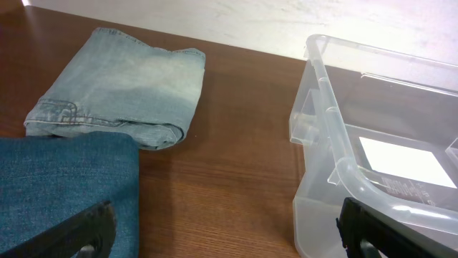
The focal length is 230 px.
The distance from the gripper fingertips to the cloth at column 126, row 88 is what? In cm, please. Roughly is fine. 27
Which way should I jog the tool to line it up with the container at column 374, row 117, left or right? right
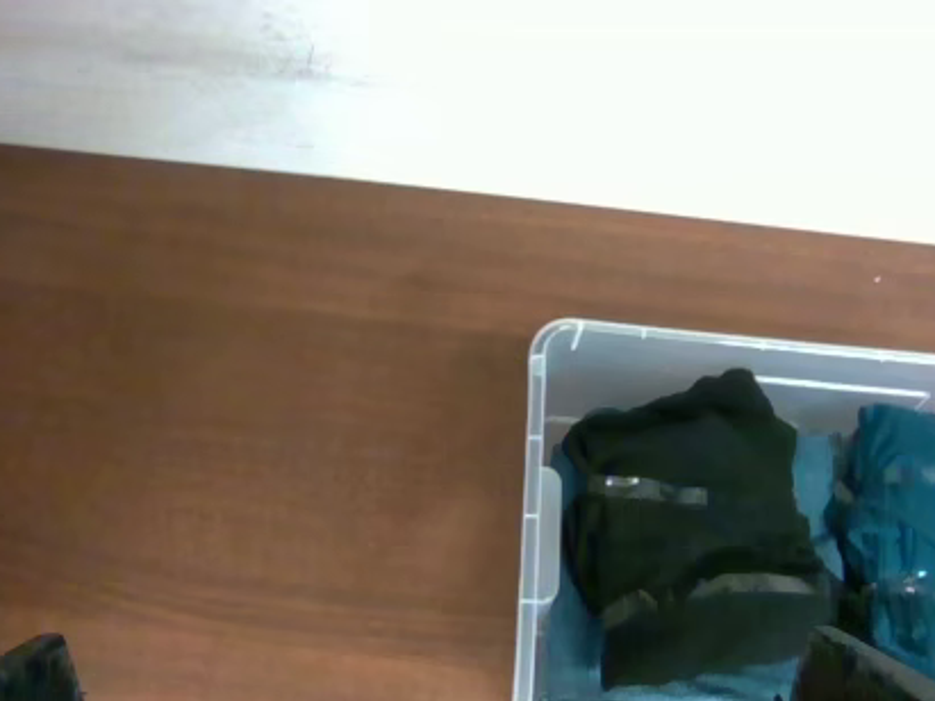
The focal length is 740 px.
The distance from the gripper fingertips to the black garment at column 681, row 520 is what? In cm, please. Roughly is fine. 39
